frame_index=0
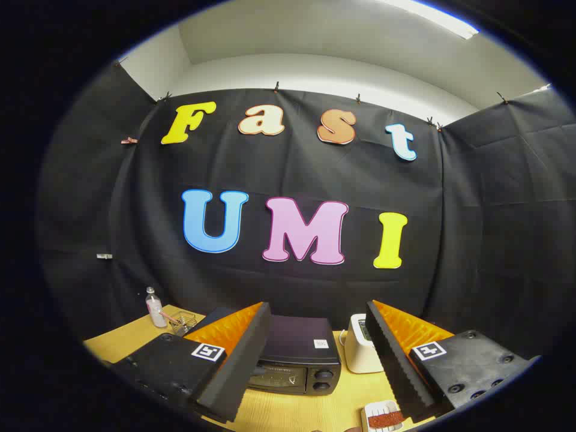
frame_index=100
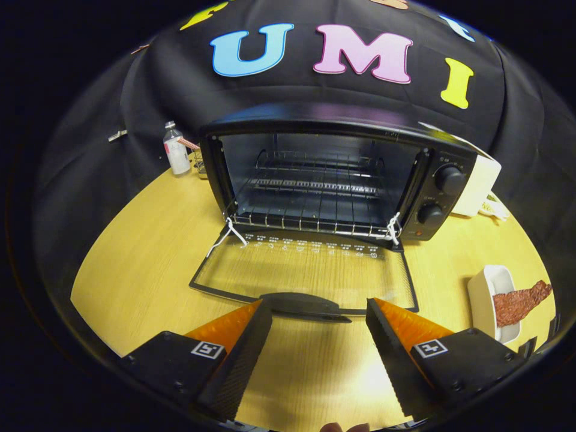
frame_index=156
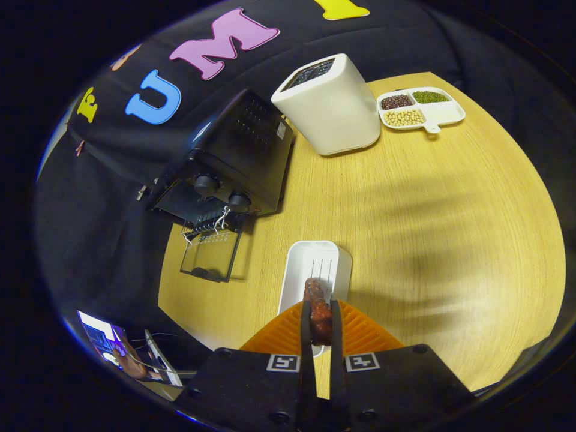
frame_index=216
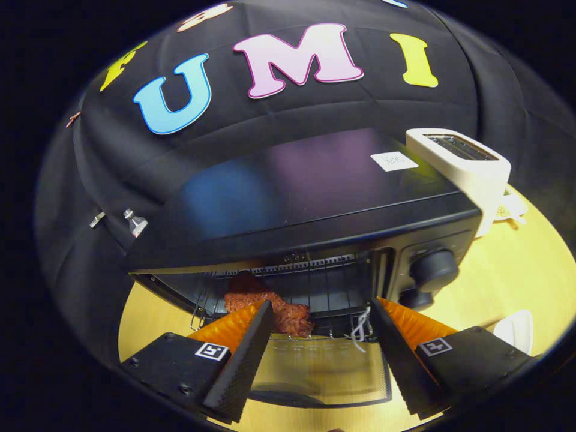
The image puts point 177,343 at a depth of 0.06 m.
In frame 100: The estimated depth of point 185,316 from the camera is 0.22 m.
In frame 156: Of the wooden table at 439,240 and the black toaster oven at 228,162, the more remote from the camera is the black toaster oven.
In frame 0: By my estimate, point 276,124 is 0.92 m from the camera.
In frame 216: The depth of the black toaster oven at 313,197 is 0.13 m.
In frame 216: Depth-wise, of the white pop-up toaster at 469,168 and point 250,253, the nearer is point 250,253.
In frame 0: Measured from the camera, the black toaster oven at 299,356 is 0.30 m away.
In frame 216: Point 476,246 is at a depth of 0.21 m.
